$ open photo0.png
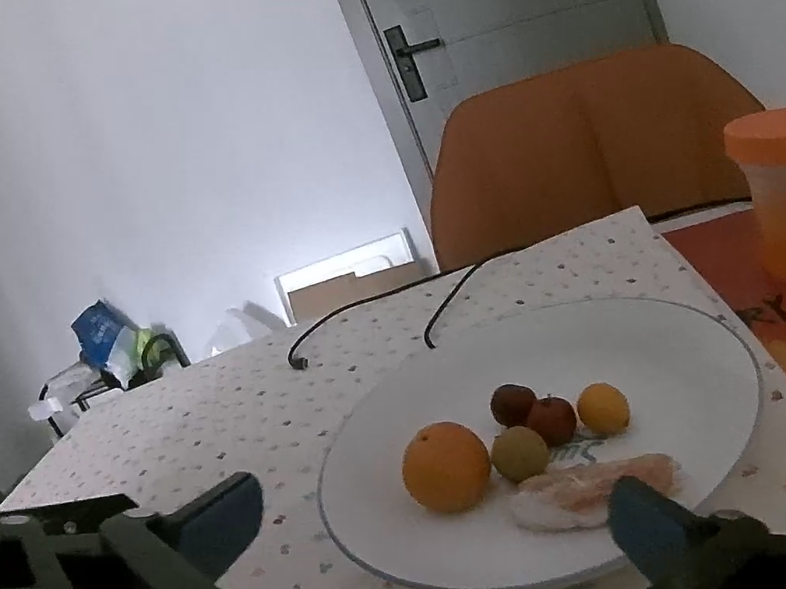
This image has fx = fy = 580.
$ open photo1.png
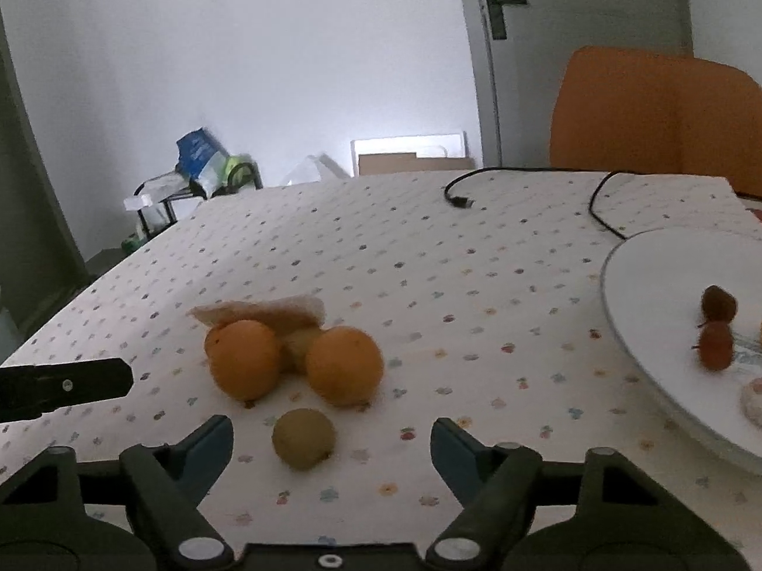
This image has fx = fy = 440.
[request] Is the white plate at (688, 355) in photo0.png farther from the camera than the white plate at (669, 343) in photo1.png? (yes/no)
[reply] yes
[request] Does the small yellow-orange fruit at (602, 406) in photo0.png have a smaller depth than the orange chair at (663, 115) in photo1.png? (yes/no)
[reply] yes
